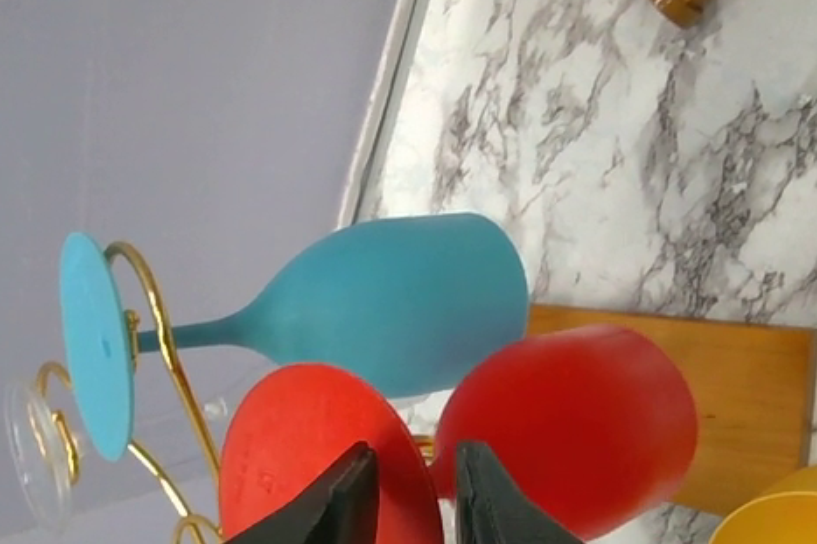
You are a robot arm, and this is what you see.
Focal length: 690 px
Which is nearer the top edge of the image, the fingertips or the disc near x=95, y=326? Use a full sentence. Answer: The disc near x=95, y=326 is closer to the top edge than the fingertips.
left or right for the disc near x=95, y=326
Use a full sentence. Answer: The disc near x=95, y=326 is positioned to the gripper's left.
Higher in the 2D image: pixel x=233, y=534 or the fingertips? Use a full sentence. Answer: In the 2D image, the fingertips appear higher than pixel x=233, y=534.
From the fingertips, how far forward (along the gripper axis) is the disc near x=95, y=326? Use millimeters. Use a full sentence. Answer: The remaining forward travel before the fingers are even with the disc near x=95, y=326 is 78mm.
